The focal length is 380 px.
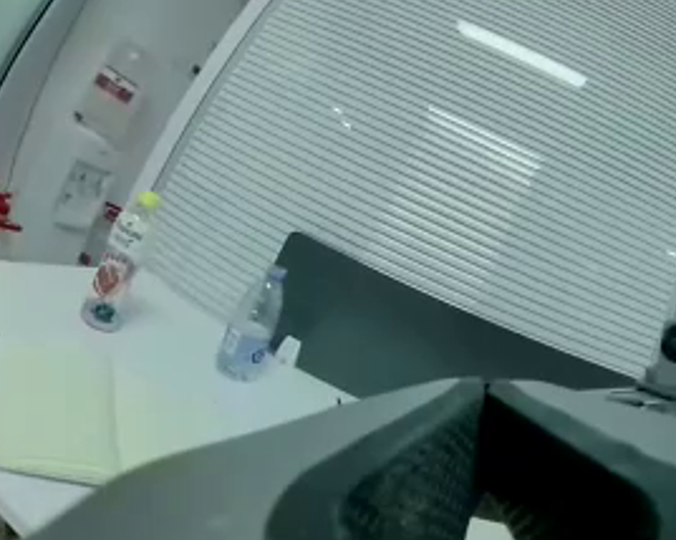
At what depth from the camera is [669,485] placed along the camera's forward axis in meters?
0.042

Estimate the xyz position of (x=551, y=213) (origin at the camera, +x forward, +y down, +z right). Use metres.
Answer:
(0.727, -0.113, 0.453)

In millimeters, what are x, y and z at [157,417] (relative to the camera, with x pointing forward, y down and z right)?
(480, 179, -223)

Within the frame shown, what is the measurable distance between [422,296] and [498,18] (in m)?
0.707

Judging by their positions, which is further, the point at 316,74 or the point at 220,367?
the point at 316,74

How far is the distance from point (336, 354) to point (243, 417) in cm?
25.4

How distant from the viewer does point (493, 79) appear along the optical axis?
0.755 meters

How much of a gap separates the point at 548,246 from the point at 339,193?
0.476 meters

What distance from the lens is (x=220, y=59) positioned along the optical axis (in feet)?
2.924

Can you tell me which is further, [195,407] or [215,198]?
[215,198]

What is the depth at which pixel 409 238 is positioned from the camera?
0.808 meters

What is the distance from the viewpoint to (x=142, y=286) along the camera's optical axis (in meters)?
0.845

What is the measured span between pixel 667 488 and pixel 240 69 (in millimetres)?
1063

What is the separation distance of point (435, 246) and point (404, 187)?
0.144 m

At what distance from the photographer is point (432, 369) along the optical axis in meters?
0.738

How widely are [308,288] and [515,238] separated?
0.442 m

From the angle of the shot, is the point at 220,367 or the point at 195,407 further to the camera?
the point at 220,367

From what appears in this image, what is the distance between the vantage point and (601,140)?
2.264 ft

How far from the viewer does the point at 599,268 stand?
0.701m

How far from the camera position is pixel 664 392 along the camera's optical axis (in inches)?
4.70

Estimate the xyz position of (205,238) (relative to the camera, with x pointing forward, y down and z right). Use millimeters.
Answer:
(922, -66, -306)
